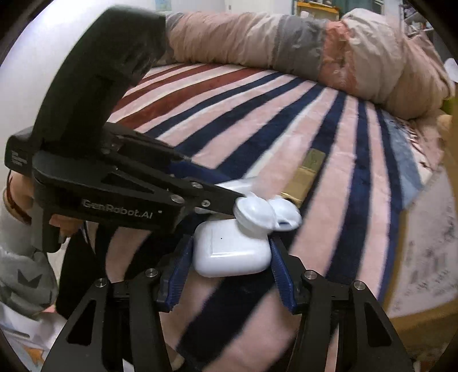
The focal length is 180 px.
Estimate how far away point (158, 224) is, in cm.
7.5
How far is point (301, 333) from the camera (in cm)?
4.2
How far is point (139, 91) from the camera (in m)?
0.377
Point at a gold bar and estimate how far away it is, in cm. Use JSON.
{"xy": [296, 190], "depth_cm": 15.8}
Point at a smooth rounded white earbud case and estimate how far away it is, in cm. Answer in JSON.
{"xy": [232, 247], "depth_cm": 10.2}
